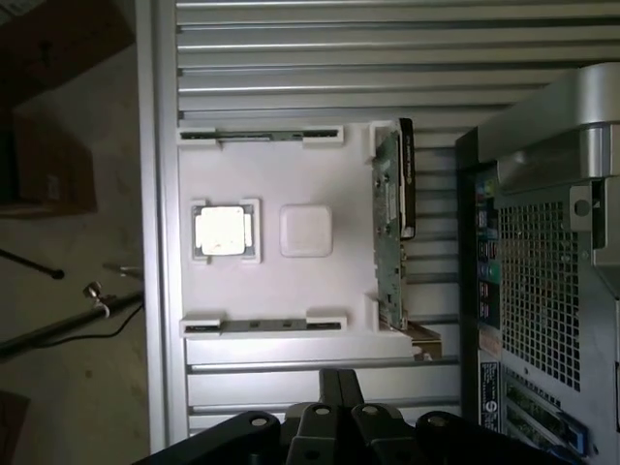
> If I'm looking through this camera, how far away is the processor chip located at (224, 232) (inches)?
about 13.3 in
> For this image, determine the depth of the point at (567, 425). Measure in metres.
about 0.226 m
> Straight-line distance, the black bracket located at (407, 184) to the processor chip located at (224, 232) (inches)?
about 6.4 in
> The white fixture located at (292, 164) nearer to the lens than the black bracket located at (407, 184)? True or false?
false
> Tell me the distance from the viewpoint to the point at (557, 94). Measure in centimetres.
about 20.6 cm
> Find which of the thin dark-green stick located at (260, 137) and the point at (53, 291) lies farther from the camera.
the point at (53, 291)
